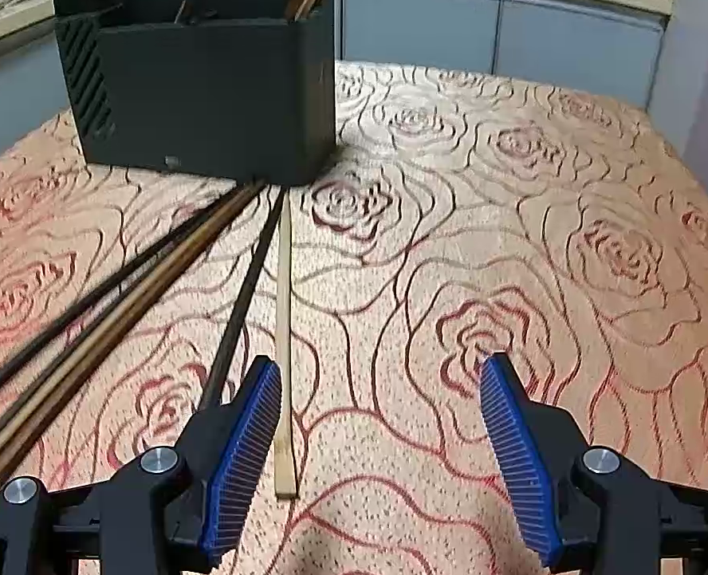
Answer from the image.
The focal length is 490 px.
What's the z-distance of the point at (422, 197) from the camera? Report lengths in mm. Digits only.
316

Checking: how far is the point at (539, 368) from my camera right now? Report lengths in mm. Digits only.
208

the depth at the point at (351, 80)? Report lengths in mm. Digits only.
498

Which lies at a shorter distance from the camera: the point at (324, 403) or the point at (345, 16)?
point at (324, 403)

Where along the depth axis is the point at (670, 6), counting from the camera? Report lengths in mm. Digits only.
772

